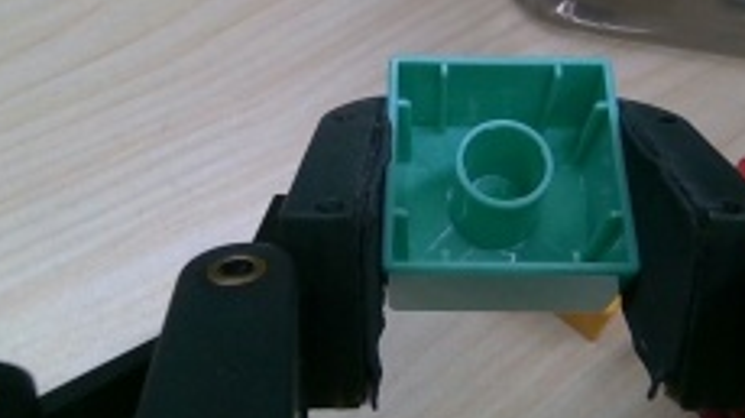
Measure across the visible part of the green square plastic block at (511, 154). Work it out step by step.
True size ≈ 3.7 cm
Edge pixels: (511, 59), (511, 309)
Size in pixels = 309 − 59 = 250 px
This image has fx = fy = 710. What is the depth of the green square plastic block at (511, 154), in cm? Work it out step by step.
Depth = focal length × true size ÷ size in pixels = 710 × 3.7 ÷ 250 = 10.5 cm
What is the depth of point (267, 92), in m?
0.210
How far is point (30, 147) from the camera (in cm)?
19.8
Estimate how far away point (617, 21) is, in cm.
22.0
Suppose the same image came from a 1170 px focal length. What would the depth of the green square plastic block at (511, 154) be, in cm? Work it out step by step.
Depth = focal length × true size ÷ size in pixels = 1170 × 3.7 ÷ 250 = 17.3 cm
